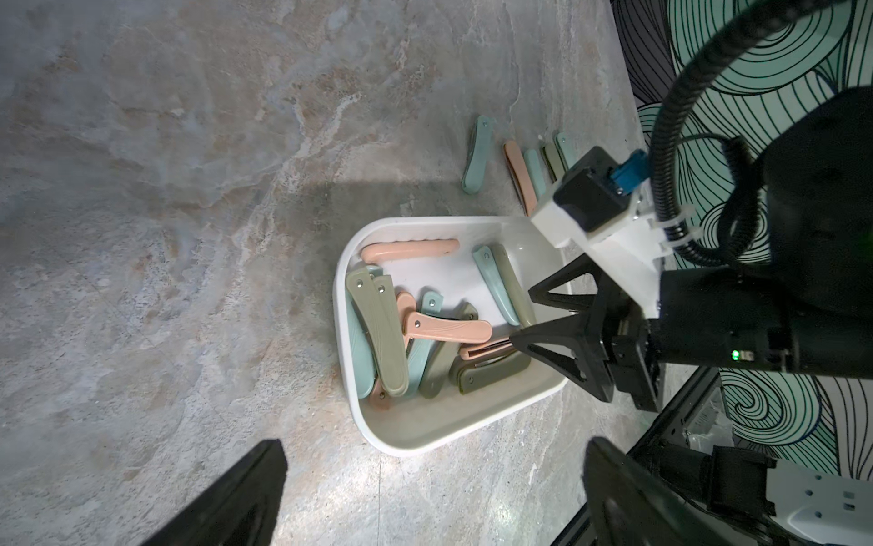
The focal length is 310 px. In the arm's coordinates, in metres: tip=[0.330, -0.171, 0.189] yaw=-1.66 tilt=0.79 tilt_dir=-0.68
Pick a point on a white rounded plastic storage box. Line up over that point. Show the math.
White rounded plastic storage box: at (419, 423)
Spot straight below the gripper: (322, 377)
Error right in the image ~ 0.072 m
Error up in the image ~ -0.035 m
Image right, in the arm's axes = (cos(yaw), sin(yaw)) = (cos(-1.66), sin(-1.66)) = (-0.089, -0.996)
Image up, in the arm's axes = (-sin(yaw), cos(yaw)) = (0.996, -0.089)
Move = error right * image right + error up * image up = 0.072 * (-0.089, -0.996) + (-0.035) * (0.996, -0.089) = (-0.041, -0.069) m
Target = tip + move = (0.330, -0.171) + (-0.041, -0.069) = (0.289, -0.240) m
Distance to move = sqrt((-0.041)**2 + (-0.069)**2) = 0.080 m
Lined up before moving (within 0.02 m)? 0.080 >= 0.02, so no
